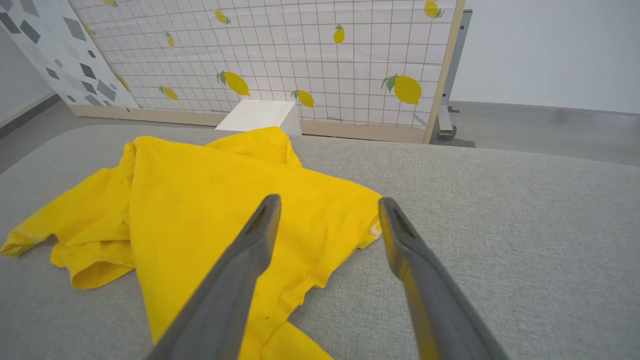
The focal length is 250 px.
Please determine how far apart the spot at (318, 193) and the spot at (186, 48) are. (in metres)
The distance is about 0.871 m.

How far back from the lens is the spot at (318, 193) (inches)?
9.2 in or so.

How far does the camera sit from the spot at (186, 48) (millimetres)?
That's 821 mm.

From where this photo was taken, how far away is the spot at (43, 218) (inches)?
Maybe 10.0 in.

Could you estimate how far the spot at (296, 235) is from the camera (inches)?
Around 8.0 in.

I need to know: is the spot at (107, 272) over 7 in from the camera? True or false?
True.

